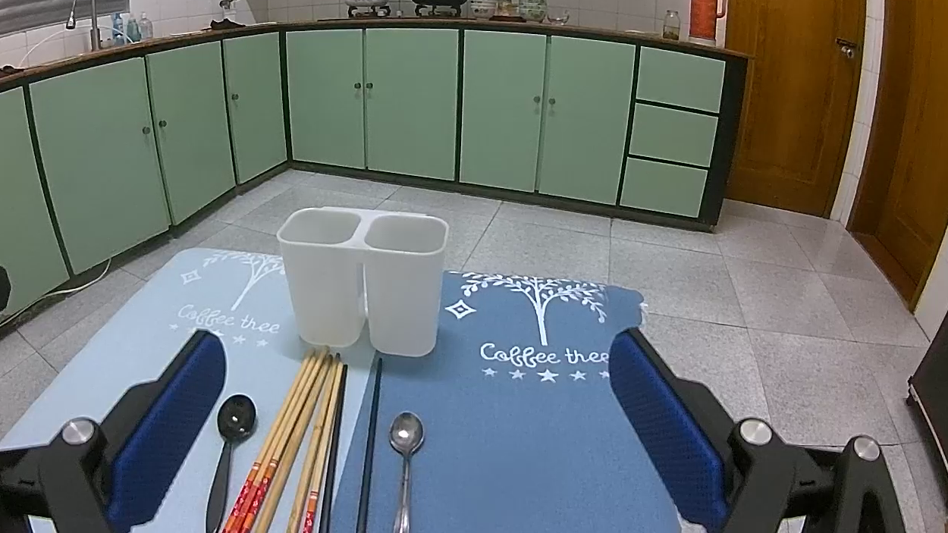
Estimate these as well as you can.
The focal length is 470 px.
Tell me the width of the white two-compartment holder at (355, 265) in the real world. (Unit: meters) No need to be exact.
0.14 meters.
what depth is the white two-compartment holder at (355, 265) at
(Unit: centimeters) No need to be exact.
41 centimeters.
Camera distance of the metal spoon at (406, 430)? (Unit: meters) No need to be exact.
0.35 meters.
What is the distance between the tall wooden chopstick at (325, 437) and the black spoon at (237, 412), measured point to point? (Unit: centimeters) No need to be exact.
8 centimeters.
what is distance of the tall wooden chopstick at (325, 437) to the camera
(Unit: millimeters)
340 millimeters.
